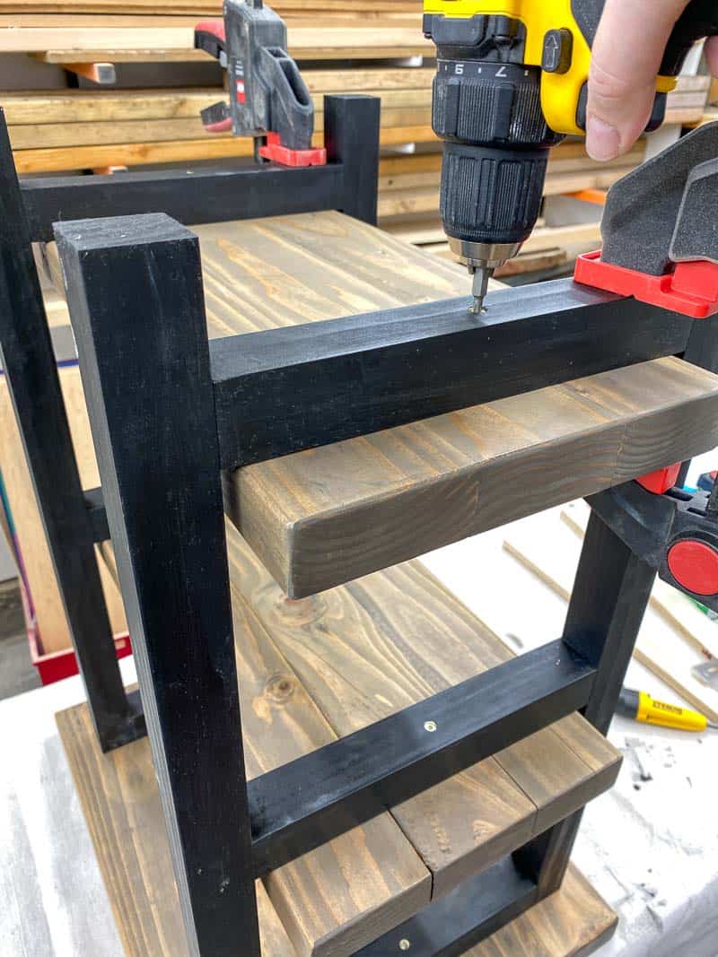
Question: What is the Euclidean distance between the red plastic clamp part at x=291, y=154 and the yellow tool handle at x=669, y=715? A rough figure will do. Use a full sentence.
Answer: A straight line from the red plastic clamp part at x=291, y=154 to the yellow tool handle at x=669, y=715 would be 25 inches long.

Question: Of the two, the yellow tool handle at x=669, y=715 and the red plastic clamp part at x=291, y=154, which one is farther back? Use a full sentence.
Answer: Between the red plastic clamp part at x=291, y=154 and the yellow tool handle at x=669, y=715, the one that lies farther from the camera is the yellow tool handle.

Question: What distance is the black painted leg post at x=607, y=650 from the camera at? A rough figure will do. Use a full sentence.
Answer: The distance from the camera to the black painted leg post at x=607, y=650 comes out to 29 inches.

Question: Compute the depth of point x=630, y=424 in camera coordinates. A rough figure will do. Use a full sentence.
Answer: The distance from the camera to point x=630, y=424 comes out to 22 inches.

Question: When you look at this photo, can you tell me which of the two, point x=619, y=249 or point x=393, y=587, is positioned farther away from the camera that took it? Use a full sentence.
Answer: Looking at point x=619, y=249 and point x=393, y=587, the one further back is point x=393, y=587.

Question: Could you estimate how far point x=488, y=506 is from the camera? A rough figure will do. Use a full sentence.
Answer: The range from the camera to point x=488, y=506 is 21 inches.

Question: Estimate the distance that separates point x=488, y=506 and the black painted leg post at x=607, y=650. A rough figure will do. Use a full sentence.
Answer: The real-world distance between point x=488, y=506 and the black painted leg post at x=607, y=650 is approximately 10 inches.

